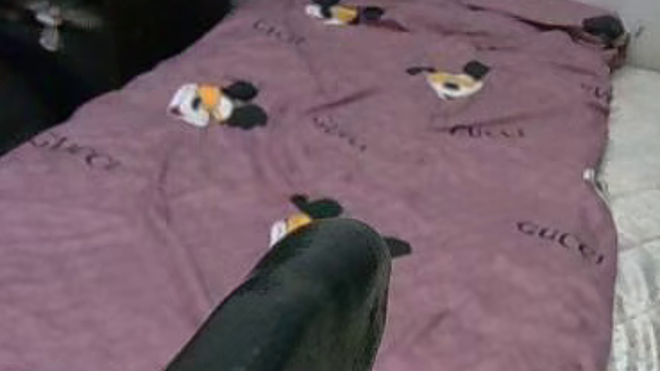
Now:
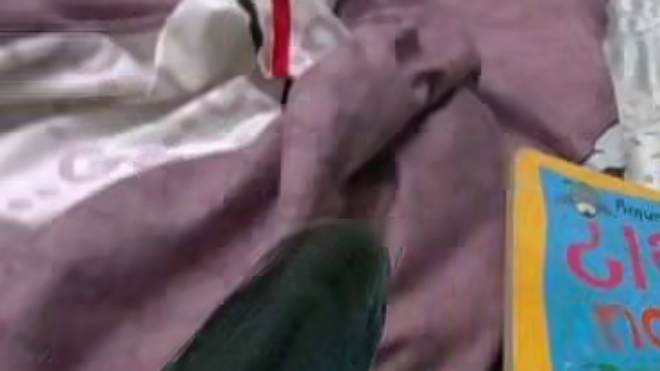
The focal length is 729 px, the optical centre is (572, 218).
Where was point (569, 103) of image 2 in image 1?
out of view
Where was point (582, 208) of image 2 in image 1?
out of view
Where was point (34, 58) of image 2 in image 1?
out of view
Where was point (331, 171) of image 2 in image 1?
out of view
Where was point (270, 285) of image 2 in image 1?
on the gripper
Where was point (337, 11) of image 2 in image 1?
out of view
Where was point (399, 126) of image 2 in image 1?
out of view
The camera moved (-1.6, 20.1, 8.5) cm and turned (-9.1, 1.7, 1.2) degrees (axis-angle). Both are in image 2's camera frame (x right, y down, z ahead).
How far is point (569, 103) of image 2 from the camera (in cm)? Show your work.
Match in image 1: out of view, so can't triangulate
Depth by eye ≈ 36.8 cm
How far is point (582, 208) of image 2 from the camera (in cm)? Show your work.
Match in image 1: out of view, so can't triangulate
Depth by eye ≈ 31.0 cm
